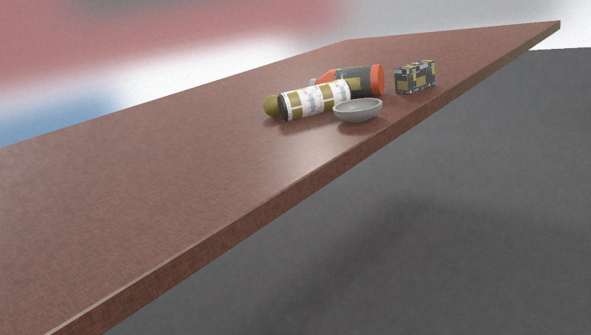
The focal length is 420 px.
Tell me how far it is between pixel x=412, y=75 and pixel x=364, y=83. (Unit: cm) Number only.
9.1
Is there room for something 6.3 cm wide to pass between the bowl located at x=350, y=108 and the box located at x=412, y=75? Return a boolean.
True
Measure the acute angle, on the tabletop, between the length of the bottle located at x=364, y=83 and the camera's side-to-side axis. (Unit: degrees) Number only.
23
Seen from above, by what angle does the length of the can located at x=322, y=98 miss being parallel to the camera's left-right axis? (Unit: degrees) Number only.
17
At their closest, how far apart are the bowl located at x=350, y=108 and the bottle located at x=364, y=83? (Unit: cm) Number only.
9.7
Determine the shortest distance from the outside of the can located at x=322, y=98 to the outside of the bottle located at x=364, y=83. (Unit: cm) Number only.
2.4
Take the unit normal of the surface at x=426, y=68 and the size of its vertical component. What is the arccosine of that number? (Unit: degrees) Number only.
90
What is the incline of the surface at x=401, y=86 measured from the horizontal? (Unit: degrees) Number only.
90
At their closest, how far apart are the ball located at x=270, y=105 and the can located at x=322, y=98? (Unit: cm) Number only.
0.8
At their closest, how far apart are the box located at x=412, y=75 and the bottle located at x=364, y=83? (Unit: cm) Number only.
2.8
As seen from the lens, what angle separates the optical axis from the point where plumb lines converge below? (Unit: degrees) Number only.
69
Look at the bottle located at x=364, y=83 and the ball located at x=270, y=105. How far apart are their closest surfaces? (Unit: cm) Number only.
8.8
